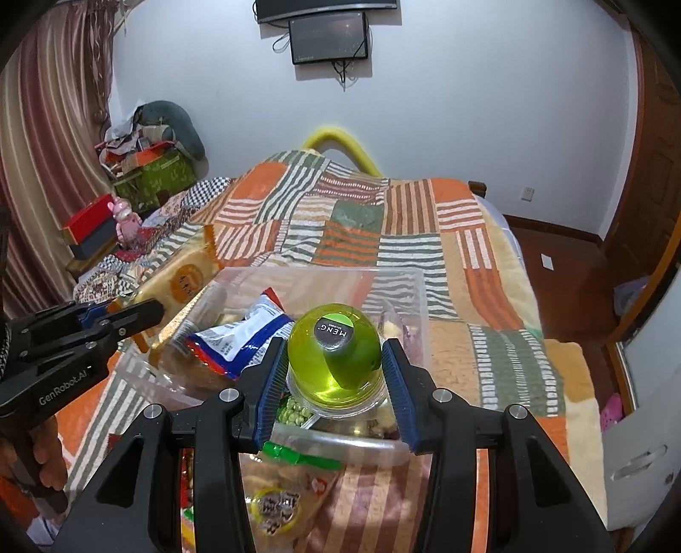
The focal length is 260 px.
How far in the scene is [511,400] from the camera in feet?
0.552

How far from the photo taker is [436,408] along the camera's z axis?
2.72 inches

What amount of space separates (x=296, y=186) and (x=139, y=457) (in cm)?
68.9

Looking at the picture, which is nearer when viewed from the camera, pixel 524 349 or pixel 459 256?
pixel 524 349

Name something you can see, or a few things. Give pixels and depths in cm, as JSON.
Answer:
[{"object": "green pea pack", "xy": [293, 412], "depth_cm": 17.9}, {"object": "white-and-blue packet", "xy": [238, 341], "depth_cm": 18.8}, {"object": "green strip", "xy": [301, 457], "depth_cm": 15.3}, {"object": "green jelly cup", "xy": [333, 356], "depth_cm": 10.3}]

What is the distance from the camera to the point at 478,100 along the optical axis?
0.995m

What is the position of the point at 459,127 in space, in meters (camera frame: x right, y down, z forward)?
(0.696, -0.849, 1.140)

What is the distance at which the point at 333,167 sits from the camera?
0.765 meters

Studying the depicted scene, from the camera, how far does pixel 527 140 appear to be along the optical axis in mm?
1047

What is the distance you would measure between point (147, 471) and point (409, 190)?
0.674 m

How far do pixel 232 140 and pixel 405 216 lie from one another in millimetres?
1395

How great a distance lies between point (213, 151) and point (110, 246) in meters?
0.987

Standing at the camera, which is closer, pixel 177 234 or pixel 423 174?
pixel 177 234

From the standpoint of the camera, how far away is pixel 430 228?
50.9cm

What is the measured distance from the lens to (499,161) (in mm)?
1200

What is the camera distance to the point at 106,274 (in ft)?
2.151

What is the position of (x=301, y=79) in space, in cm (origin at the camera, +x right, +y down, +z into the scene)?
(-16.8, -110.3, 110.9)

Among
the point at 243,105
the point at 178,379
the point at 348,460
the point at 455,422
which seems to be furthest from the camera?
the point at 243,105
